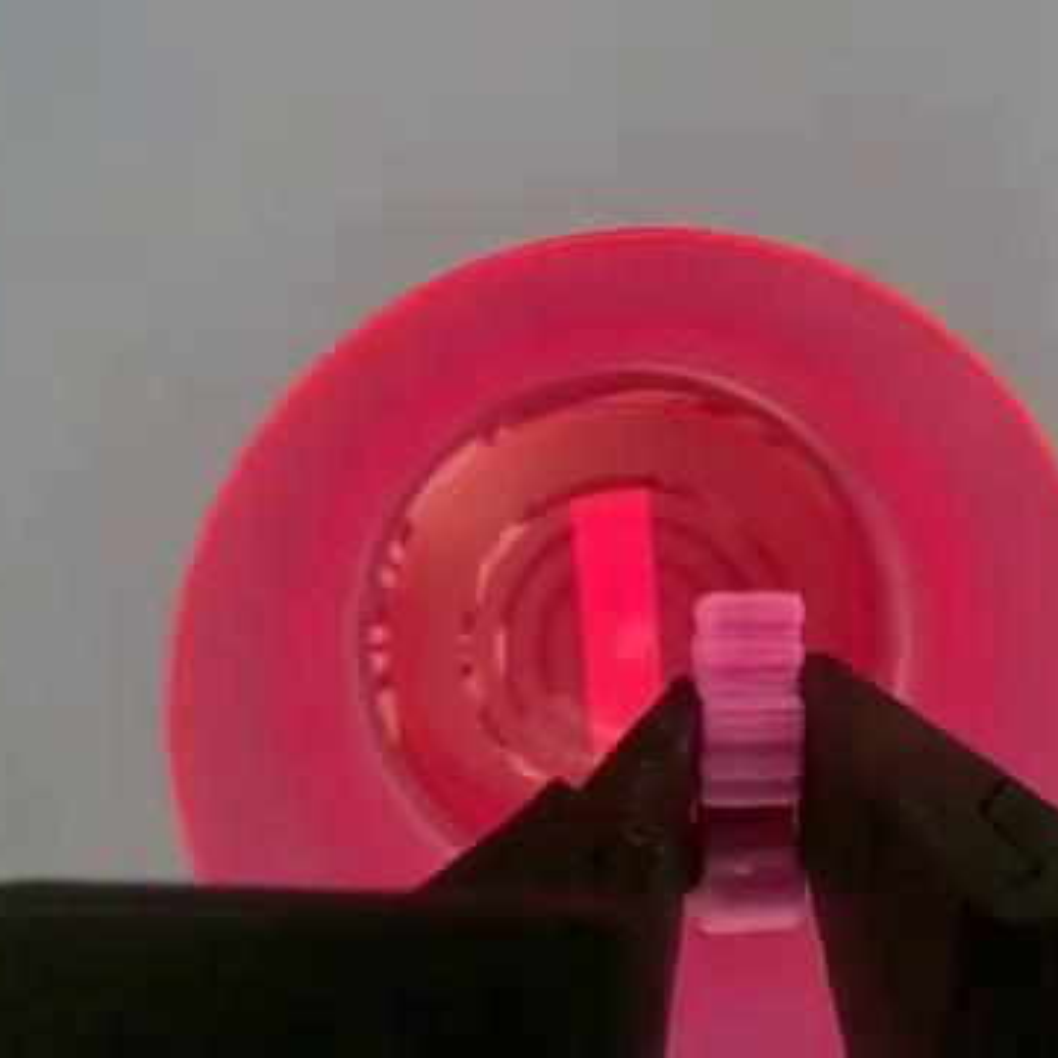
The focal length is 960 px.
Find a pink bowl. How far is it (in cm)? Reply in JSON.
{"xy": [668, 553], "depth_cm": 15.8}
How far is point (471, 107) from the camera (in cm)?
14.9
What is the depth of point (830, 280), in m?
0.113
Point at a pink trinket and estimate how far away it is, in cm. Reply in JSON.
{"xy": [747, 700], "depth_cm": 9.4}
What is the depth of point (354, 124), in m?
0.148
